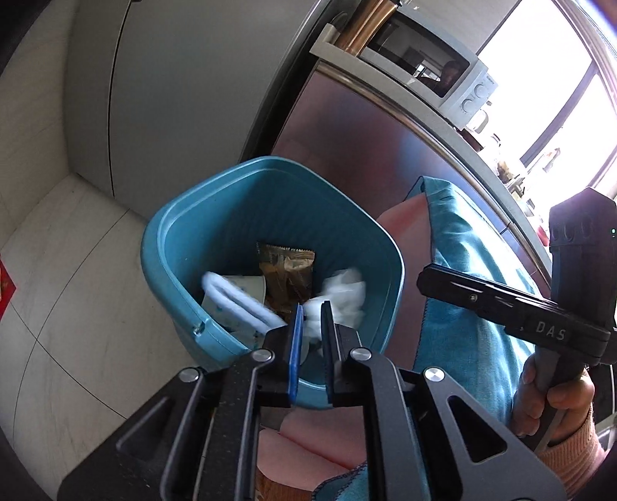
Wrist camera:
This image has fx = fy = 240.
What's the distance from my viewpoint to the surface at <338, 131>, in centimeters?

Roughly 51.7 centimeters

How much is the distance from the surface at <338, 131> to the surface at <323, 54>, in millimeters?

Roughly 196 millimeters

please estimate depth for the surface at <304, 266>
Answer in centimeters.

Roughly 30.1 centimeters

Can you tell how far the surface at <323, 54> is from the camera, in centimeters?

Roughly 38.3 centimeters

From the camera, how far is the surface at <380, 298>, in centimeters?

Roughly 21.8 centimeters

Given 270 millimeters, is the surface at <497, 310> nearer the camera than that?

Yes

